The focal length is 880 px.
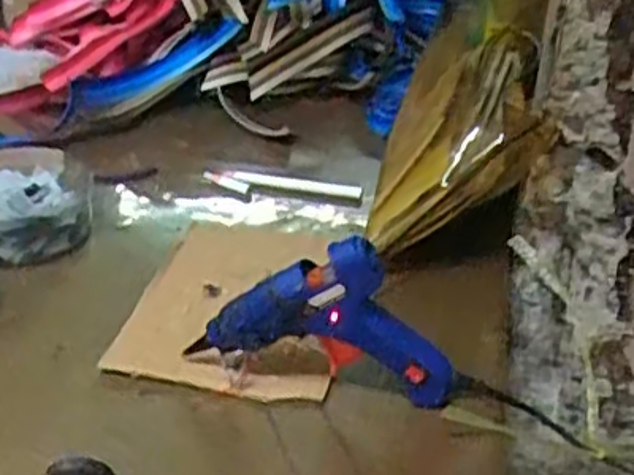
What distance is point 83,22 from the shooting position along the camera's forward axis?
89.2 centimetres

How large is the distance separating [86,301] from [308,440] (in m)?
0.174

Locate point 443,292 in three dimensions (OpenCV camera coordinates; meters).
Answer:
(0.088, 0.038, 0.614)

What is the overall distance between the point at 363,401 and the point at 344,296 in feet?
0.232

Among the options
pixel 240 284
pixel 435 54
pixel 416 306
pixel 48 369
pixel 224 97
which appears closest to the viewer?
pixel 48 369

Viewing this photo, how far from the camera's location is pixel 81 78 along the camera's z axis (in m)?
0.853

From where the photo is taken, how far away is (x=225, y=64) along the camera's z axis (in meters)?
0.814

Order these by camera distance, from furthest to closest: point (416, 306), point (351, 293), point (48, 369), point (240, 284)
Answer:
point (416, 306), point (240, 284), point (48, 369), point (351, 293)

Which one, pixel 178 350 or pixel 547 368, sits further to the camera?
pixel 547 368

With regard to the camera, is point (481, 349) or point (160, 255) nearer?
point (160, 255)

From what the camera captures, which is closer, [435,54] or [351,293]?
[351,293]

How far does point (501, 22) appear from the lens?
81.6 centimetres

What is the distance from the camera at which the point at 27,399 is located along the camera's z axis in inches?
18.61

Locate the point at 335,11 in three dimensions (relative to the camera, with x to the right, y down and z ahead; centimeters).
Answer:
(1.8, -22.4, 87.6)

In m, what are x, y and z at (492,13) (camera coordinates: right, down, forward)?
(0.157, -0.201, 0.788)

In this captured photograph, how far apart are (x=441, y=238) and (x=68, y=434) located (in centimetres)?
26.9

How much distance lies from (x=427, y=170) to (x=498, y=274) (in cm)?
9.2

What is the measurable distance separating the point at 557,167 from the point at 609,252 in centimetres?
6.4

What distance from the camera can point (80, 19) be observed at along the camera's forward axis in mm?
897

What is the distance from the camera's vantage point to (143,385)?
0.482 metres

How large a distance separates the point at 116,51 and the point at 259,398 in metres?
0.467

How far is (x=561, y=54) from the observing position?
19.73 inches

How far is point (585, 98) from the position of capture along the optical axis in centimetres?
50.1
